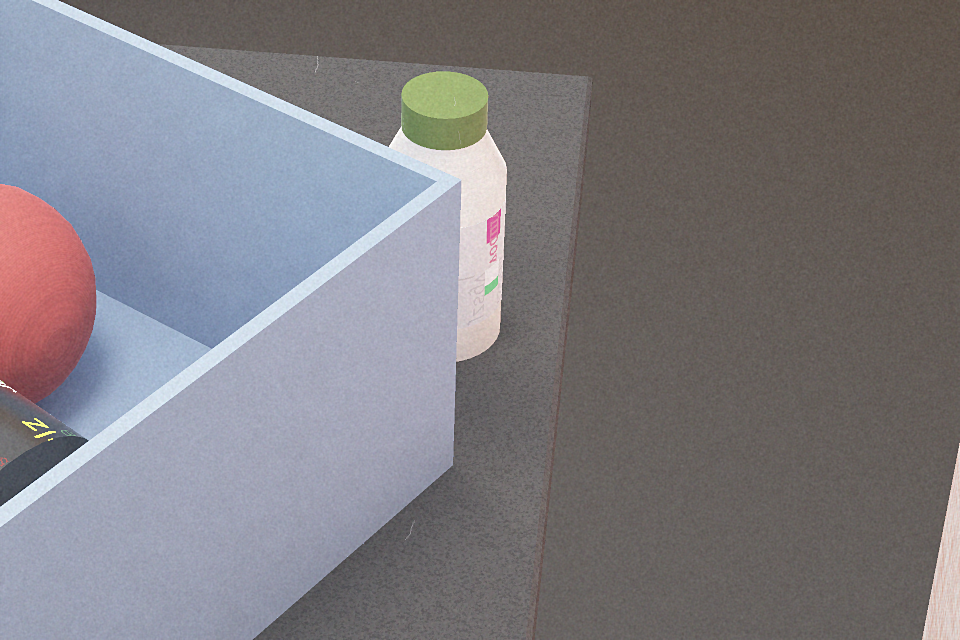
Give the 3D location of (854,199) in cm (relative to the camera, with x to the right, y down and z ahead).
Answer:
(32.9, -10.6, 223.9)

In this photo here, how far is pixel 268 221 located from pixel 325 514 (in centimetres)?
11.0

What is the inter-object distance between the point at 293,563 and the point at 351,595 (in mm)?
26

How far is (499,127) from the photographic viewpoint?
3.436ft

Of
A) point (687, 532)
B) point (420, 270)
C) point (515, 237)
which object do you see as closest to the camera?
point (420, 270)

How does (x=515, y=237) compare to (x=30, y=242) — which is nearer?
(x=30, y=242)

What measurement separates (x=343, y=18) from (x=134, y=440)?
1.772 m

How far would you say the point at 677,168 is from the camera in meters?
2.269

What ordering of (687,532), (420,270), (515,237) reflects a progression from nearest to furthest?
(420,270)
(515,237)
(687,532)

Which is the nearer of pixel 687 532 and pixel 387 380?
pixel 387 380

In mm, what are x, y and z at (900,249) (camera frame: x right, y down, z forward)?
(360, -60, 2183)

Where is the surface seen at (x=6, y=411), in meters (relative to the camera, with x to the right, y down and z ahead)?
(-0.141, 0.027, 0.761)

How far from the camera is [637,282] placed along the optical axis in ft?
7.004

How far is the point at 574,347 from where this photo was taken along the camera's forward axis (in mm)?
2063

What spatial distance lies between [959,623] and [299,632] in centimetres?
43.6

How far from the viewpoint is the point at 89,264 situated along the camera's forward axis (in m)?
0.874

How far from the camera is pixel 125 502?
720mm

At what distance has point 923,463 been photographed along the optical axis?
1.963 m

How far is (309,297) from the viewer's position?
0.759m

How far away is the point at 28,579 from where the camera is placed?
69.5cm

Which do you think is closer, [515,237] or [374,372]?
[374,372]

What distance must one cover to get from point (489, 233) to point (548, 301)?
66mm

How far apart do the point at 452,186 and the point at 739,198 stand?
1.452 metres
